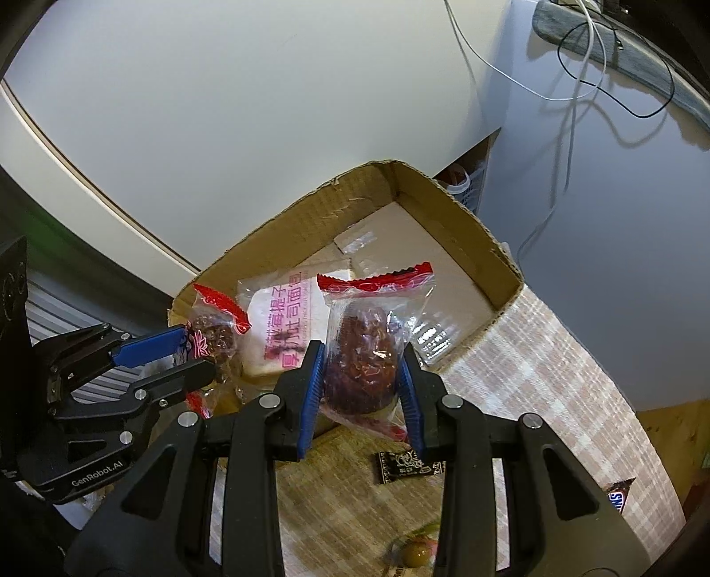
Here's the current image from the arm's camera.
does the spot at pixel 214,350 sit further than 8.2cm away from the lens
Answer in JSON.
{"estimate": true}
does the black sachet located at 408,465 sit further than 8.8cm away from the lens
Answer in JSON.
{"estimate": true}
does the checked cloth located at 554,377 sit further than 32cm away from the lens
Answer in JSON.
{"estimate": false}
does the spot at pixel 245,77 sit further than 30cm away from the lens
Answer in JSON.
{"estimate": false}
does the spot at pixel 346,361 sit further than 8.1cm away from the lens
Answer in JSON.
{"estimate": true}
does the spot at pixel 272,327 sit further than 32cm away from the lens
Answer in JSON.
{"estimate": false}
